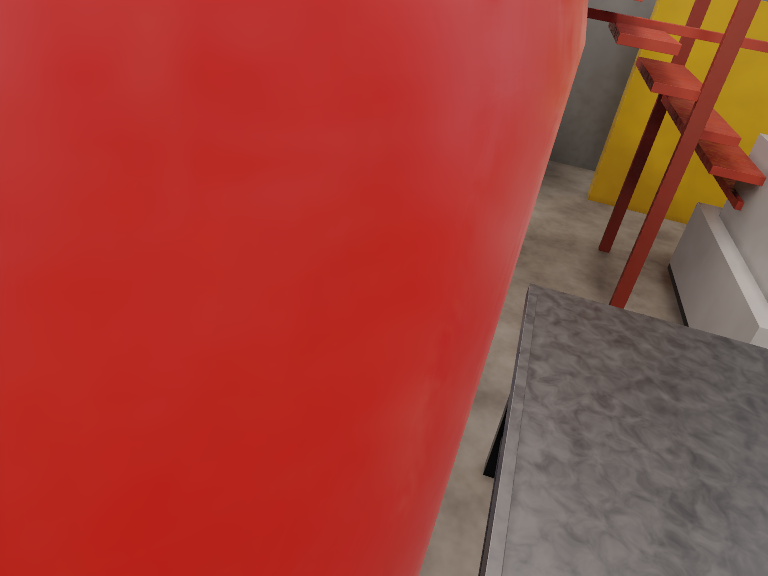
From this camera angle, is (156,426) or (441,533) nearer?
(156,426)

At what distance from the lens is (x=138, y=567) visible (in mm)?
173

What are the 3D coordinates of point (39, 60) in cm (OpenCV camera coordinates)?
(-5.7, -3.8, 9.6)

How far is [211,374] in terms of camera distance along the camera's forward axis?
0.501ft

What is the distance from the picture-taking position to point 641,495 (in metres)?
1.29

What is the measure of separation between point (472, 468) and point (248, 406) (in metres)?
2.37

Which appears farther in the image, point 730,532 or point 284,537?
point 730,532

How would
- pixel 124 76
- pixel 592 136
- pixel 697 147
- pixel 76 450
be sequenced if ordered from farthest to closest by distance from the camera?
pixel 592 136 > pixel 697 147 > pixel 76 450 > pixel 124 76

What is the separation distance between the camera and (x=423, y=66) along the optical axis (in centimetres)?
15.8

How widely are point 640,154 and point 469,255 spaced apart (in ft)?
13.87

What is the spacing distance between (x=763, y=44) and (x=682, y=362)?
7.497 feet

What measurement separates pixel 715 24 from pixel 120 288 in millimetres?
5455

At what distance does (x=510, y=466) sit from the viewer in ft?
4.07

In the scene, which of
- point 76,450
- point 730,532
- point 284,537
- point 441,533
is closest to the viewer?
point 76,450

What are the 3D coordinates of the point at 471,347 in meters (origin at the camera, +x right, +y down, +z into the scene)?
(0.047, 0.032, 0.311)

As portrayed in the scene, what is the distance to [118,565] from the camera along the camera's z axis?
167 millimetres

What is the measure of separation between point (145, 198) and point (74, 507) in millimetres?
85

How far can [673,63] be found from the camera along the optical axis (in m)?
3.60

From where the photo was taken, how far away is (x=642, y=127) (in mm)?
4945

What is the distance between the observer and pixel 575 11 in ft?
0.84

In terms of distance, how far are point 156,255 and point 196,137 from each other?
0.089ft

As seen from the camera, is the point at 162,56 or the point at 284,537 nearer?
the point at 162,56

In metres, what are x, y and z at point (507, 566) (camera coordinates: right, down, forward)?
(0.232, 0.524, 1.088)
